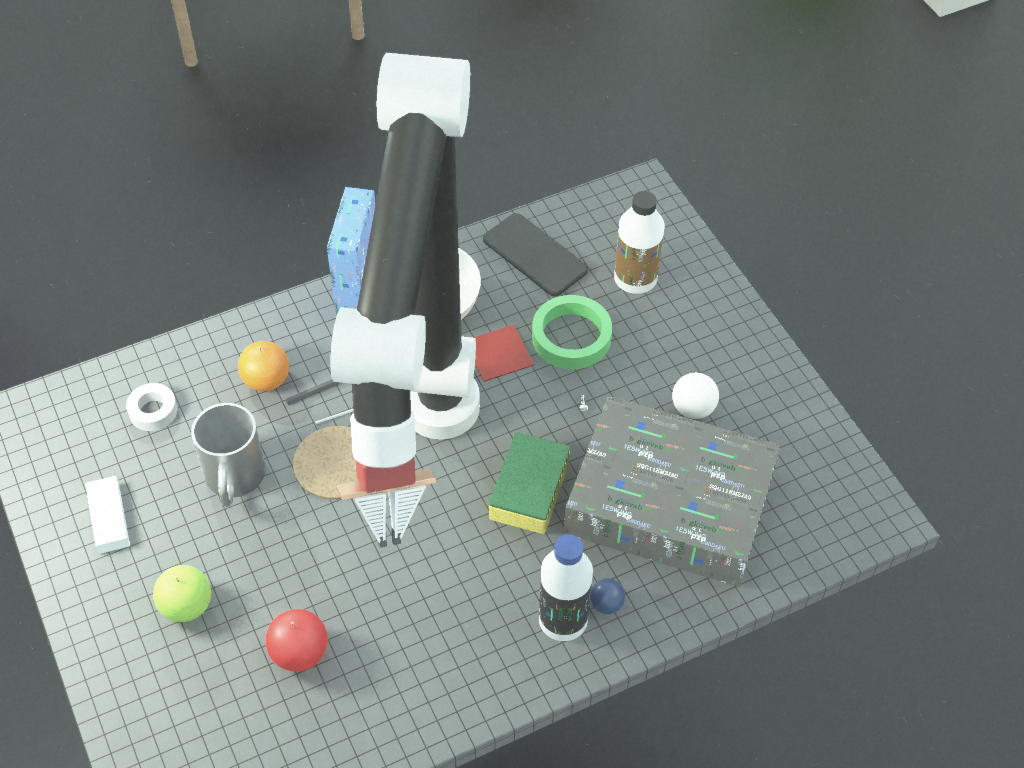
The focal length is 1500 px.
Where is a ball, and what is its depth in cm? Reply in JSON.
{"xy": [607, 596], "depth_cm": 166.6}
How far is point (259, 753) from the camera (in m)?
1.595
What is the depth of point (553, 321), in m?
1.941
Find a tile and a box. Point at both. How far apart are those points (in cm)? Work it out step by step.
Tile: at (500, 353), depth ≈ 190.7 cm
Box: at (350, 245), depth ≈ 179.6 cm
Offset across the image ≈ 22.0 cm
Depth offset = 190.7 − 179.6 = 11.1 cm
Total distance = √(offset across the image² + depth offset²) = √(22.0² + 11.1²) = 24.6 cm
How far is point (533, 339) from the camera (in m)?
1.908
